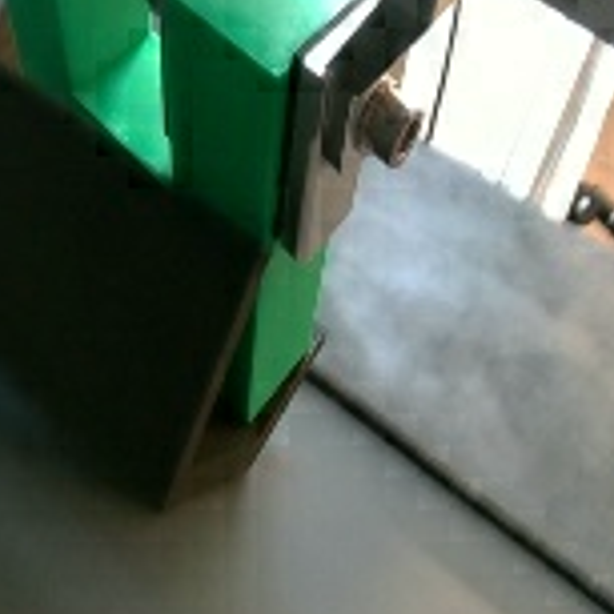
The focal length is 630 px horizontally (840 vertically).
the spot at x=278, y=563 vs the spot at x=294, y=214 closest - The spot at x=294, y=214.
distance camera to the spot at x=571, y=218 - 73.3 centimeters.
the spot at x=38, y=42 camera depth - 15.5 centimeters.
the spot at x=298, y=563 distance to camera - 15.6 centimeters.
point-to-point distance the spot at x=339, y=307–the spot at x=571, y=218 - 43.9 centimeters.
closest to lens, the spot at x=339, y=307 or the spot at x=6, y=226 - The spot at x=6, y=226.
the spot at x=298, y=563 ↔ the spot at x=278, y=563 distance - 0.8 centimeters.
